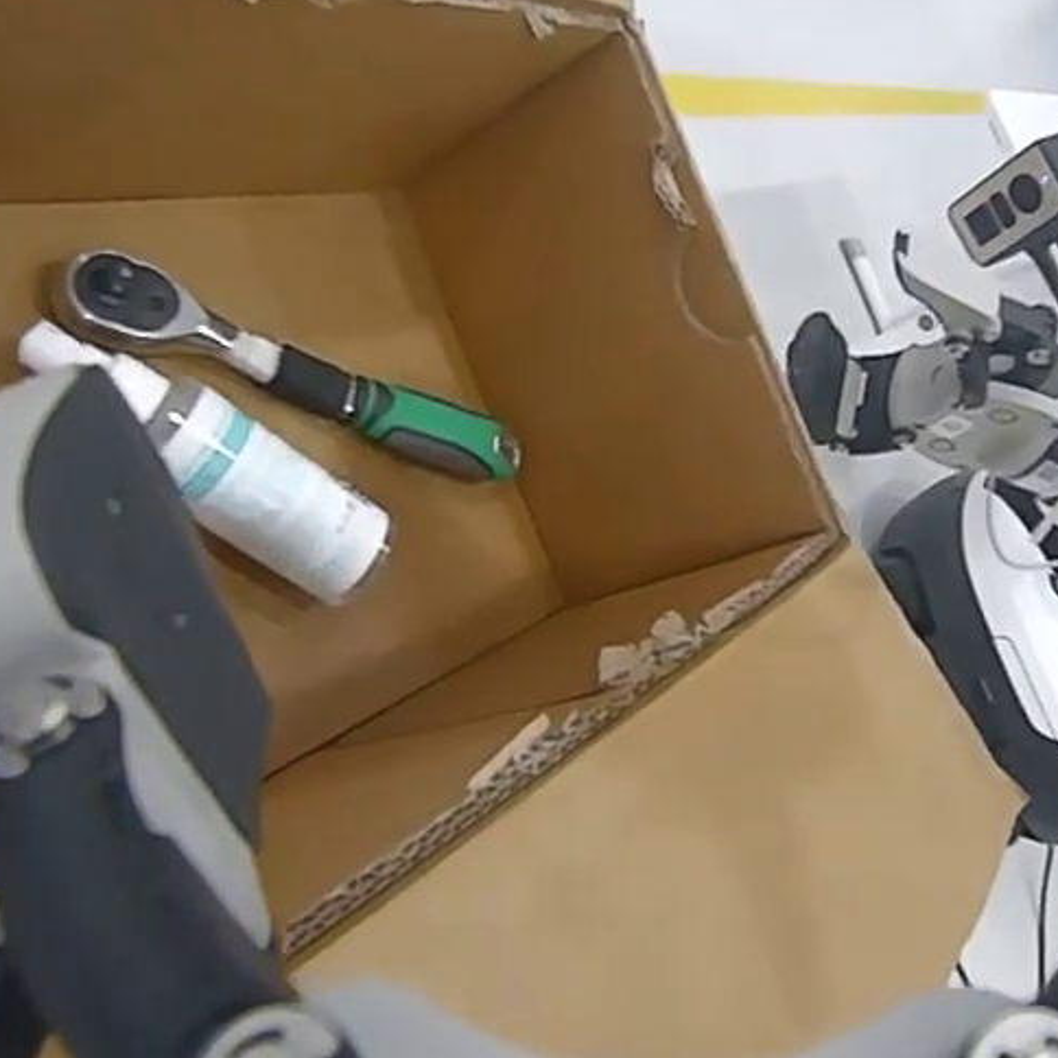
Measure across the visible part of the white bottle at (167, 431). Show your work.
Actual size ≈ 14.0 cm
Edges: (27, 332), (370, 574)
Size in the image = √((370 - 27)² + (574 - 332)²) = 420 px
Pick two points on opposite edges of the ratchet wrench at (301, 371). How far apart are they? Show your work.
Actual size ≈ 20.4 cm
Edges: (50, 277), (519, 453)
Size in the image = √((519 - 50)² + (453 - 277)²) = 501 px
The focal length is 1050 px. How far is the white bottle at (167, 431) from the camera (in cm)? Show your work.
Distance from the camera = focal length · actual size / size in the image = 1050 · 14.0 / 420 = 35.0 cm
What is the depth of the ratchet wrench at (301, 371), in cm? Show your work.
Distance from the camera = focal length · actual size / size in the image = 1050 · 20.4 / 501 = 42.8 cm
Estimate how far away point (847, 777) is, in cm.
32.9
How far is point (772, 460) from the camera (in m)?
0.405
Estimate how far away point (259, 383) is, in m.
0.404
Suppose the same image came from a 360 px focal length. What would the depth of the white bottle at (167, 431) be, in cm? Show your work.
Distance from the camera = focal length · actual size / size in the image = 360 · 14.0 / 420 = 12.0 cm
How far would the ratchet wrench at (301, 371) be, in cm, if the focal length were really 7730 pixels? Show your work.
Distance from the camera = focal length · actual size / size in the image = 7730 · 20.4 / 501 = 314.8 cm
